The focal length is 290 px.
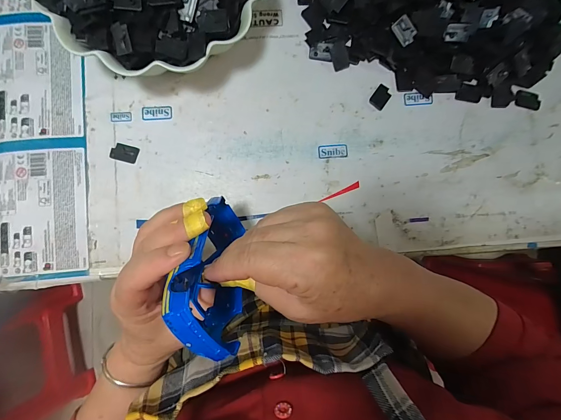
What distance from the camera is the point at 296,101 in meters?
0.336

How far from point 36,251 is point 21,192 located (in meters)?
0.067

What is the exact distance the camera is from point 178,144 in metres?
0.329

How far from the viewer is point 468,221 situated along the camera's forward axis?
0.329m

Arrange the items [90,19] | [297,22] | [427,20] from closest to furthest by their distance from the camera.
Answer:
[90,19] < [427,20] < [297,22]

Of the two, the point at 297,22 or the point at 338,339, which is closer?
the point at 338,339

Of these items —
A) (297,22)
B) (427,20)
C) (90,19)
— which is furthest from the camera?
(297,22)

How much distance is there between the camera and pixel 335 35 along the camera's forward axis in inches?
13.31

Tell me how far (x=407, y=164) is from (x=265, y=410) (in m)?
0.276

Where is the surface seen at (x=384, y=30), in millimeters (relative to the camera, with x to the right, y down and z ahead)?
(113, -196, 321)

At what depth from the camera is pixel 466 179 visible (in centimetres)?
33.1

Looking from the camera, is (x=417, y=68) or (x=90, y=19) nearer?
(x=90, y=19)

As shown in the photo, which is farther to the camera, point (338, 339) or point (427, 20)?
point (427, 20)

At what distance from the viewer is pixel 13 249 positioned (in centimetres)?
31.2

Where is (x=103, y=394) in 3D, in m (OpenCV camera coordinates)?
(-0.149, 0.155, 0.247)

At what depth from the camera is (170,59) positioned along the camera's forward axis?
279 mm

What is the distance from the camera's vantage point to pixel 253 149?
0.331 metres

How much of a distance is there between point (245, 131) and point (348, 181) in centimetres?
13.0

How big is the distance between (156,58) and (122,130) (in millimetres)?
96

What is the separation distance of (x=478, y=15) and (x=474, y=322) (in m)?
0.308

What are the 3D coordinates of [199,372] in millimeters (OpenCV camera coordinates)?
(-61, 123, 222)

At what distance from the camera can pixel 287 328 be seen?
0.882ft

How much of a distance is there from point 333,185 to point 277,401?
213 millimetres
